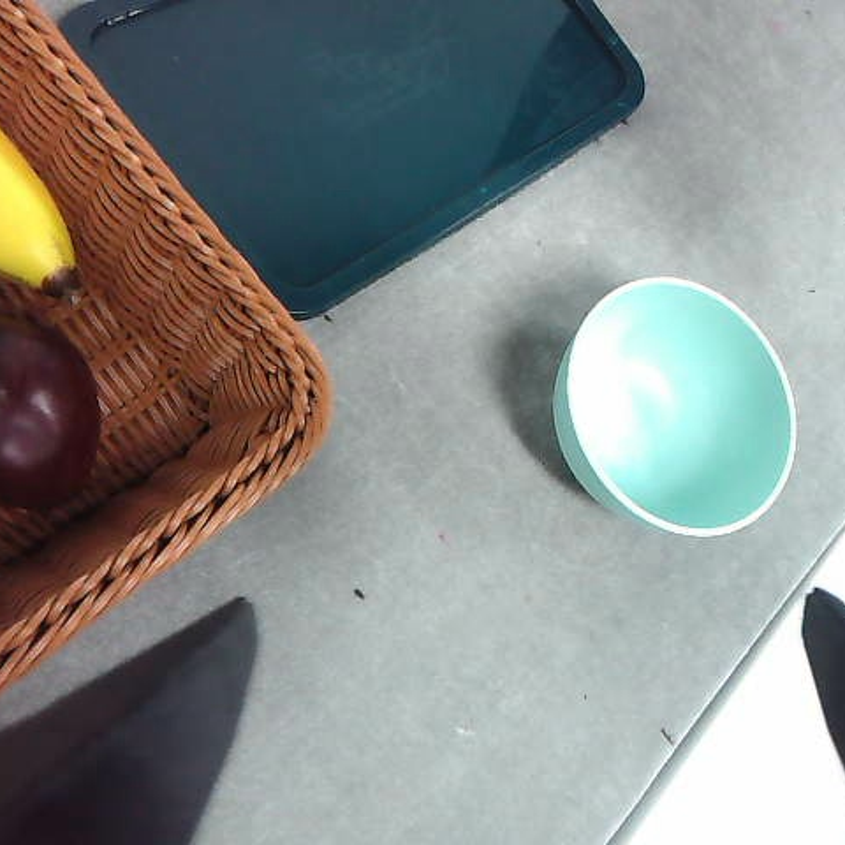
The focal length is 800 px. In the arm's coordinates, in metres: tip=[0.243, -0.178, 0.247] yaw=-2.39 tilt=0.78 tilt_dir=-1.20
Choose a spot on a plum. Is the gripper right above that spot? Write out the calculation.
Plum: pixel (18, 414)
Going straight down, the gripper lands at: (344, 679)
Offset right in the picture ≈ -0.112 m
Offset up in the picture ≈ 0.072 m
Picture right, in the arm's axes = (cos(yaw), sin(yaw)) = (cos(-2.39), sin(-2.39)) = (-0.731, -0.683)
Picture up, in the arm's axes = (-sin(yaw), cos(yaw)) = (0.683, -0.731)
Move = offset right × picture right + offset up × picture up = -0.112 × (-0.731, -0.683) + 0.072 × (0.683, -0.731) = (0.131, 0.024) m
Target = tip + move = (0.243, -0.178) + (0.131, 0.024) = (0.374, -0.154) m
Distance to move = √(0.131² + 0.024²) = 0.133 m
Lined up (within 0.02 m)? 0.133 ≥ 0.02, so no
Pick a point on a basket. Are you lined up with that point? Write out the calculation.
Basket: pixel (187, 405)
Going straight down, the gripper lands at: (344, 679)
Offset right in the picture ≈ -0.071 m
Offset up in the picture ≈ 0.102 m
Picture right, in the arm's axes = (cos(yaw), sin(yaw)) = (cos(-2.39), sin(-2.39)) = (-0.731, -0.683)
Picture up, in the arm's axes = (-sin(yaw), cos(yaw)) = (0.683, -0.731)
Move = offset right × picture right + offset up × picture up = -0.071 × (-0.731, -0.683) + 0.102 × (0.683, -0.731) = (0.122, -0.026) m
Target = tip + move = (0.243, -0.178) + (0.122, -0.026) = (0.365, -0.204) m
Distance to move = √(0.122² + (-0.026)²) = 0.125 m
Lined up (within 0.02 m)? 0.125 ≥ 0.02, so no
